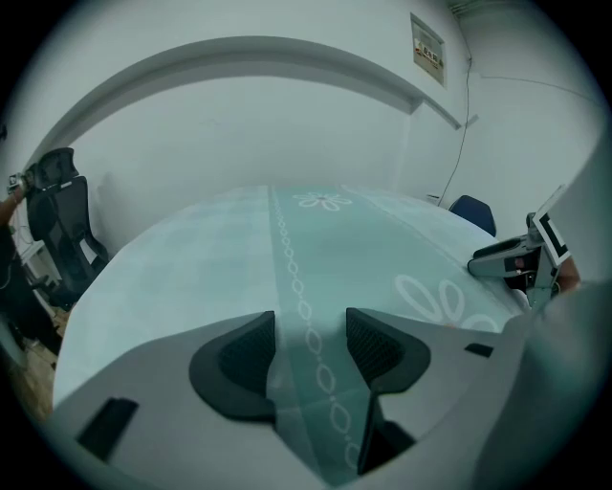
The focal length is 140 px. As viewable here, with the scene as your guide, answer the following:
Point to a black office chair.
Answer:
(56, 220)

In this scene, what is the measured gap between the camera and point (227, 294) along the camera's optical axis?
0.117 m

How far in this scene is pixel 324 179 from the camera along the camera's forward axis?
873 mm

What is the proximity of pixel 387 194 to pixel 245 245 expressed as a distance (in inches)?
20.96

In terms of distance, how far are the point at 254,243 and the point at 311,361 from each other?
15.0 centimetres

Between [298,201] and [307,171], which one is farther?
[307,171]

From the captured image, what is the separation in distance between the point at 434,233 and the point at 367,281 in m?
0.246

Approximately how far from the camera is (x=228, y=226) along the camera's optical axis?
22.3 cm

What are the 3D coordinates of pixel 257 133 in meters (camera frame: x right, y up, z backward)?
(-0.258, 0.572, -0.629)

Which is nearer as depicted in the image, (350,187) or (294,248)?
(294,248)

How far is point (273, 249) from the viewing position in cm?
17.8

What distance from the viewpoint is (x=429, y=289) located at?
130 millimetres

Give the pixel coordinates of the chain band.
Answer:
(303,308)

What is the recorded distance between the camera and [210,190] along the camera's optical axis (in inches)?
28.00

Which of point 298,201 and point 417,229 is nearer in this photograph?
point 417,229

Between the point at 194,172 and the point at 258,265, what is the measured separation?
2.764 feet

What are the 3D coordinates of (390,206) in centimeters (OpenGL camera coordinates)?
(23.6, 10.3, -36.9)

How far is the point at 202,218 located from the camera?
24.6 cm

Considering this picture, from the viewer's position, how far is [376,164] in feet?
2.965
